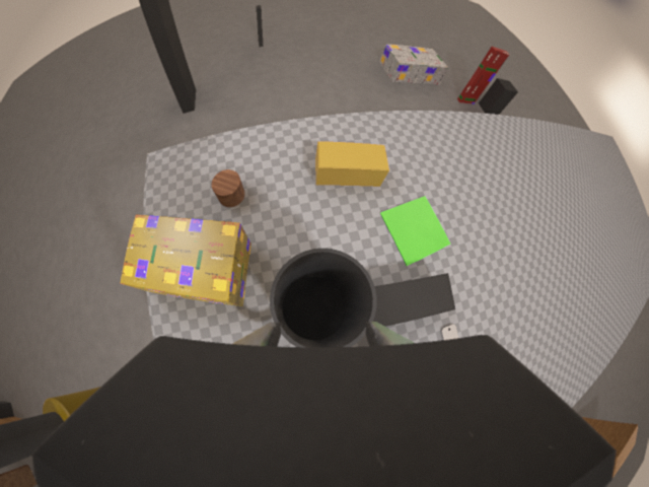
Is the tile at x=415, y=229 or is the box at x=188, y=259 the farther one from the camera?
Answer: The tile.
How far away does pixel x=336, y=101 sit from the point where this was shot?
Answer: 159.5 centimetres.
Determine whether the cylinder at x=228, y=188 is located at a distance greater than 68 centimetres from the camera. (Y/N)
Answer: N.
